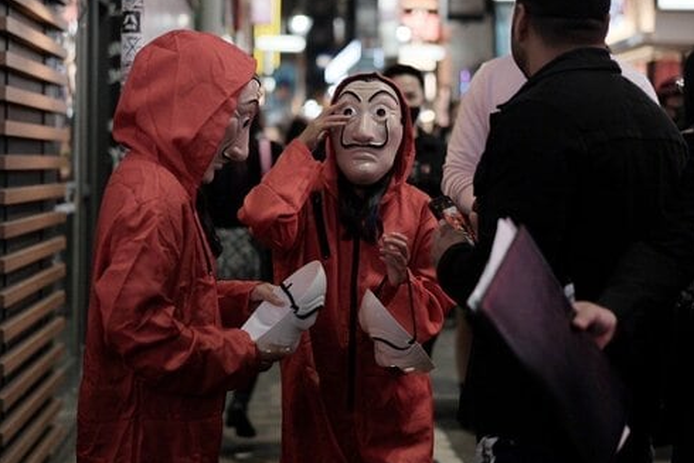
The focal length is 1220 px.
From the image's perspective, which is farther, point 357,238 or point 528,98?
point 357,238

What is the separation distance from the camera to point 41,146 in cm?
633

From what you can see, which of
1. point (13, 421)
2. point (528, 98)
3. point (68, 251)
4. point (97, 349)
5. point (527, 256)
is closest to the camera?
point (527, 256)

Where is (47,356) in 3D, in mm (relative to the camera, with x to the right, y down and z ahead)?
(-1606, 668, 6518)

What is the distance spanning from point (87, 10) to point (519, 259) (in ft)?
22.3

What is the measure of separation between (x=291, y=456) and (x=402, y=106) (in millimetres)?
1490

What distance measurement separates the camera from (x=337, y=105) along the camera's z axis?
4975 millimetres

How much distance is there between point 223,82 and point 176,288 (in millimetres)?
678

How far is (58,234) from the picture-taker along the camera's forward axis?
804cm

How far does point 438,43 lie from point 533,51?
3203cm

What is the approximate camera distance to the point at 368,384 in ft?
15.4

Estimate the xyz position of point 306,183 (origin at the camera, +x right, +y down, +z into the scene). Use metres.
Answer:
(-0.16, -0.19, 4.72)

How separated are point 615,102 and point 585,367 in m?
0.77

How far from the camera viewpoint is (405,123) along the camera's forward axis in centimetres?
507

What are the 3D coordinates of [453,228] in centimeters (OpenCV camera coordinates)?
(29, -1, 330)

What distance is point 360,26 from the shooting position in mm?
65007

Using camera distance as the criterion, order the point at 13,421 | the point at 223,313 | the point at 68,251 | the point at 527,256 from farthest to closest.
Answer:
the point at 68,251
the point at 13,421
the point at 223,313
the point at 527,256

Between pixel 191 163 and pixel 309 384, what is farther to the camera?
pixel 309 384

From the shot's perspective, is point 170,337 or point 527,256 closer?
point 527,256

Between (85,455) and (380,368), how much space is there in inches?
53.6

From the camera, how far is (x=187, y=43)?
387cm

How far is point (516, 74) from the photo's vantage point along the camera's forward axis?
549cm

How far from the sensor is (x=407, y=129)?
5.08m
